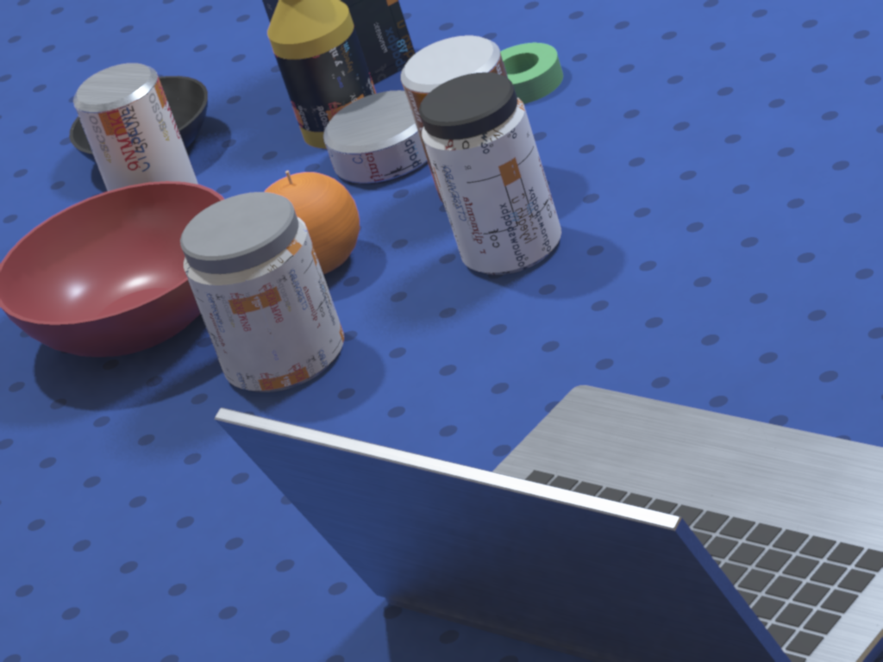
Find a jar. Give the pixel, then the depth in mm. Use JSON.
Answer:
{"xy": [489, 173], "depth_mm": 2110}

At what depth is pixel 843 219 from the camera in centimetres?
210.0

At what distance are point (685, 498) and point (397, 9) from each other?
69.3 centimetres

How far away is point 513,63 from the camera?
2.389 m

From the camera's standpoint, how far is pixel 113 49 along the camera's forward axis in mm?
2635

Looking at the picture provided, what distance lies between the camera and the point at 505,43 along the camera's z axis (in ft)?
8.029

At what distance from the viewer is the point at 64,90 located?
2596mm

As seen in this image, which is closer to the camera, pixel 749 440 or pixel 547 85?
pixel 749 440

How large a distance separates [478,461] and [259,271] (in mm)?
207

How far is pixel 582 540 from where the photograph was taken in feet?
5.317

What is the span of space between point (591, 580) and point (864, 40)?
2.478 feet

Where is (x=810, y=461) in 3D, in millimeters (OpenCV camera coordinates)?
(223, 79, 1866)

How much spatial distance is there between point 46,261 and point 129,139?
11.0cm

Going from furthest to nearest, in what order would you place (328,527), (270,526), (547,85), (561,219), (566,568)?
(547,85) > (561,219) > (270,526) > (328,527) > (566,568)

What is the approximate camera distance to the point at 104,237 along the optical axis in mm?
2293

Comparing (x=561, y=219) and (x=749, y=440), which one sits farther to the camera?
(x=561, y=219)

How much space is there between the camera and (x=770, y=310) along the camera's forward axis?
203.3 centimetres

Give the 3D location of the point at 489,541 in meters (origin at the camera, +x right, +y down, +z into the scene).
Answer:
(0.026, 0.116, 1.695)
